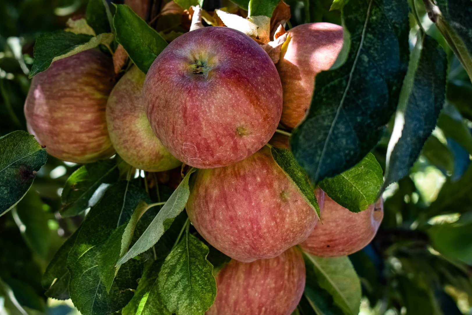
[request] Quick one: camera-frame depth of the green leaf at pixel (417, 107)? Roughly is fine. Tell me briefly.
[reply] 389 mm.
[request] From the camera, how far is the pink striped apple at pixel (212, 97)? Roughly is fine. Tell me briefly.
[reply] Depth: 393 mm.
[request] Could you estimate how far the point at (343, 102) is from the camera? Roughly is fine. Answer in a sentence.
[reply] It's roughly 350 mm from the lens.
